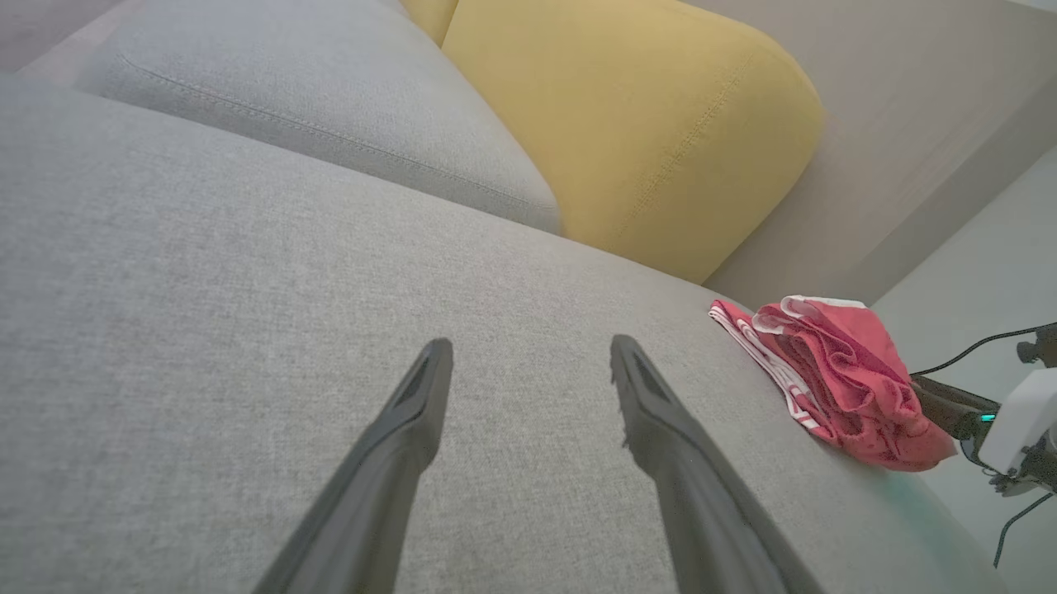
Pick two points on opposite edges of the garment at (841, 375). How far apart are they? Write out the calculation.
Actual span ≈ 18.2 cm
Opposite edges: (781, 301), (918, 470)
Apparent span = √((918 − 781)² + (470 − 301)²) = 218 px
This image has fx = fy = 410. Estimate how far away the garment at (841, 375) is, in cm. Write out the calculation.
Distance from the camera = focal length × actual span / apparent span = 410 × 18.2 / 218 = 34.2 cm
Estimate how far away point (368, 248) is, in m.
0.214
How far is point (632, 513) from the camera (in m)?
0.168
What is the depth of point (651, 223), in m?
0.620
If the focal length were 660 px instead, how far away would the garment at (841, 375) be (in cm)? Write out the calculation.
Distance from the camera = focal length × actual span / apparent span = 660 × 18.2 / 218 = 55.1 cm
